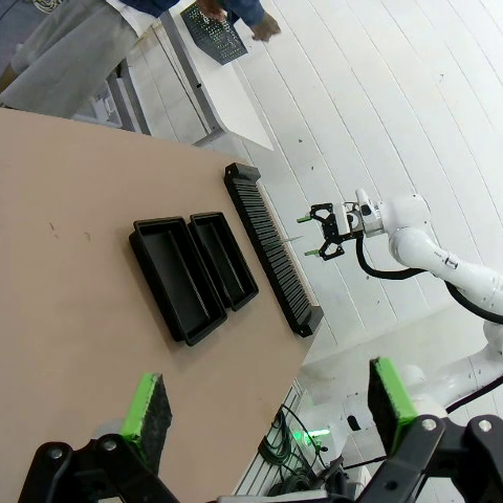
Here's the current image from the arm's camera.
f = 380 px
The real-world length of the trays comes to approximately 19.2 centimetres.
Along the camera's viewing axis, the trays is 58.6 centimetres out.
